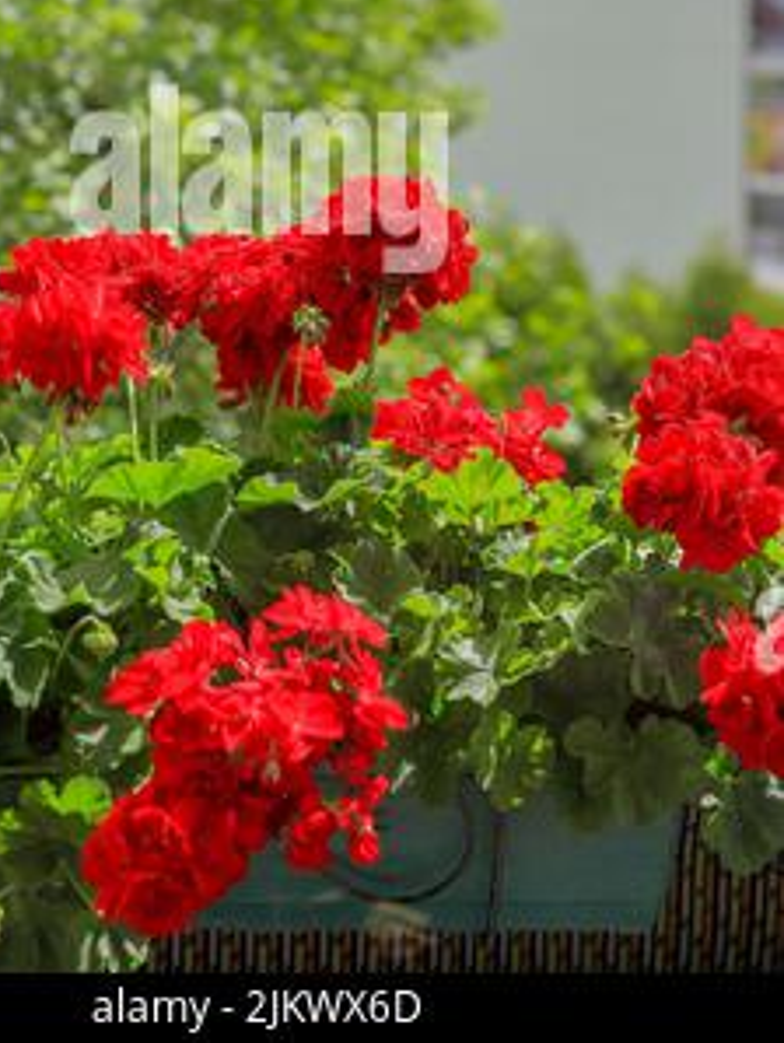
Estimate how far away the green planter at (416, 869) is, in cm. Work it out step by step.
Edges: (252, 863), (675, 860)
Physical size ~ 22.2 cm
Size in pixels = sqrt((675 - 252)**2 + (863 - 860)**2) = 423 px
Focal length ~ 4130 px
Depth = focal length * physical size / size in pixels = 4130 * 22.2 / 423 = 216.8 cm
